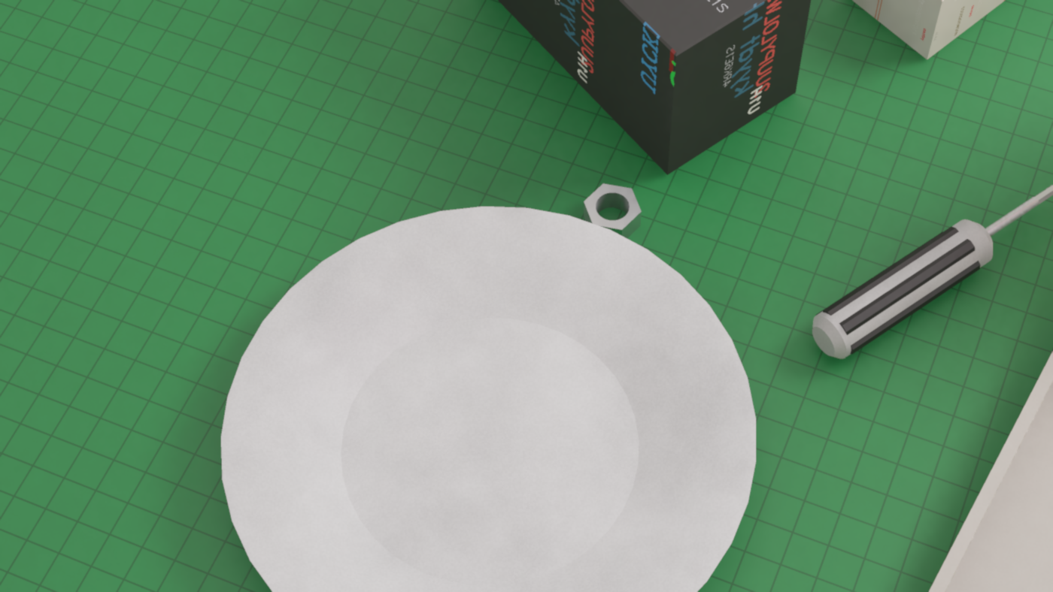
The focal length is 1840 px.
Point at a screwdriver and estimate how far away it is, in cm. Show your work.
Location: (910, 283)
Endpoints: (921, 245), (950, 288)
Size in the image = sqrt((950 - 921)**2 + (288 - 245)**2) = 52 px
Real size ~ 1.9 cm
Depth = focal length * real size / size in the image = 1840 * 1.9 / 52 = 67.2 cm
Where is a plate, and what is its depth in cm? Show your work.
Location: (489, 416)
Endpoints: (227, 399), (751, 399)
Size in the image = 751 - 227 = 524 px
Real size ~ 18.4 cm
Depth = focal length * real size / size in the image = 1840 * 18.4 / 524 = 64.6 cm
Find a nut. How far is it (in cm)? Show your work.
Location: (615, 200)
Endpoints: (589, 196), (640, 218)
Size in the image = sqrt((640 - 589)**2 + (218 - 196)**2) = 56 px
Real size ~ 2.1 cm
Depth = focal length * real size / size in the image = 1840 * 2.1 / 56 = 69.0 cm
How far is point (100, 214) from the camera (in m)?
0.712
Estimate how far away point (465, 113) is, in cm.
73.3
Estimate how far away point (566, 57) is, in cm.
73.4
